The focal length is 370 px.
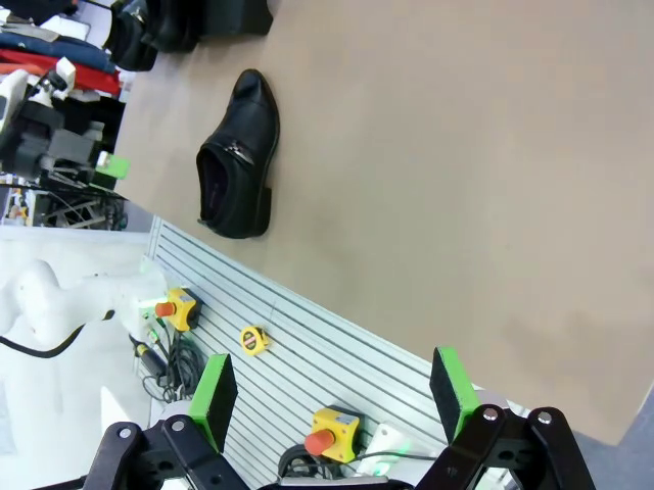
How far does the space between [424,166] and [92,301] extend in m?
0.785

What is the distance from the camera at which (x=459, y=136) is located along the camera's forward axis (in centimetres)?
38.5

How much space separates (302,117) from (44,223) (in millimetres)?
3516

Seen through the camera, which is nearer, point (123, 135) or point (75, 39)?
point (123, 135)

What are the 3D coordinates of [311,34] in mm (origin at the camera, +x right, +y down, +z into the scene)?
(-22, -338, 507)

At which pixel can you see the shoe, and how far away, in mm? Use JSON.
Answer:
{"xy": [236, 156], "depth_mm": 484}

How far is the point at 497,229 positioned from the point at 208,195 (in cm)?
38.2

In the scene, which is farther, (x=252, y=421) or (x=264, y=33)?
(x=252, y=421)

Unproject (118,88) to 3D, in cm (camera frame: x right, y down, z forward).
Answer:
(-106.3, -84.5, 157.2)

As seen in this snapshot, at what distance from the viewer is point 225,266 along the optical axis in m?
0.813

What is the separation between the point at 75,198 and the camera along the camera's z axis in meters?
2.956

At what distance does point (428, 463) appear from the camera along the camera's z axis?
0.506m

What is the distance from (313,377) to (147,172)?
1.885ft

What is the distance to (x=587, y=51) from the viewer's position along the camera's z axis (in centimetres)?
29.0

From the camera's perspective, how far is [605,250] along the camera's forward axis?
0.967ft

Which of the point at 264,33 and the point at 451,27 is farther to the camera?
the point at 264,33

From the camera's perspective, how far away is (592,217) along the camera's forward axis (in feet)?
0.994

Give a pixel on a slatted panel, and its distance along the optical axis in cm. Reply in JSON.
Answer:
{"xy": [297, 358], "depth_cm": 68.8}

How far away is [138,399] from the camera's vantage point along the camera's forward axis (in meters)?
2.176
